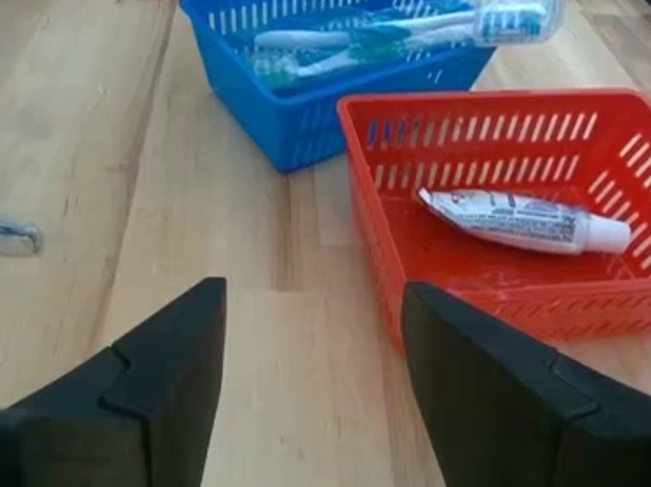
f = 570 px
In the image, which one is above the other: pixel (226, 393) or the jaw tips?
The jaw tips appear above pixel (226, 393) in the image.
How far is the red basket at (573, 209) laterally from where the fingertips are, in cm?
12.7 cm right, more or less.
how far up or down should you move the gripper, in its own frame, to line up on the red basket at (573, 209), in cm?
Move the gripper 3.8 cm down.
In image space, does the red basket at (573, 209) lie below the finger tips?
No.
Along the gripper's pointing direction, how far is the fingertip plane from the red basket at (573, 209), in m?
Approximately 0.145 m.
